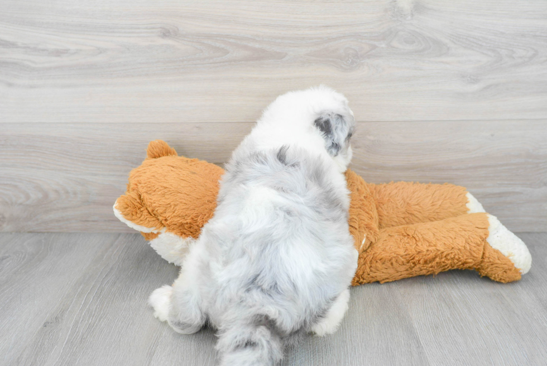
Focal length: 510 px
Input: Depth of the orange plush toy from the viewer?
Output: 661 mm
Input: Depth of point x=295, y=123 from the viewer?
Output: 617 mm
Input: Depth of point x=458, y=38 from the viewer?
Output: 692 mm
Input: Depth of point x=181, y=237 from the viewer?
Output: 655 mm
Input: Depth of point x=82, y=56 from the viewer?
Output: 708 mm
